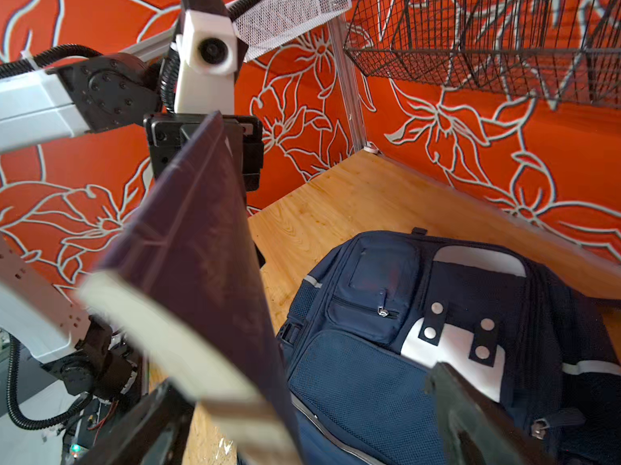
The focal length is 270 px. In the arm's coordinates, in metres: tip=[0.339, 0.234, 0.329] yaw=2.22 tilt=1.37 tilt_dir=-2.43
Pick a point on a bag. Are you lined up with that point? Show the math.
Bag: pixel (403, 302)
Where the gripper would land, going straight down: below the image
Offset right in the image ≈ 0.060 m
Offset up in the image ≈ 0.198 m
Image right, in the arm's axes = (cos(yaw), sin(yaw)) = (cos(2.22), sin(2.22)) = (-0.605, 0.797)
Image up, in the arm's axes = (-sin(yaw), cos(yaw)) = (-0.797, -0.605)
Move = offset right × image right + offset up × image up = 0.060 × (-0.605, 0.797) + 0.198 × (-0.797, -0.605) = (-0.194, -0.072) m
Goal = tip + move = (0.339, 0.234) + (-0.194, -0.072) = (0.145, 0.162) m
Length of the move = √((-0.194)² + (-0.072)²) = 0.207 m
Lined up (within 0.02 m)? 0.207 ≥ 0.02, so no
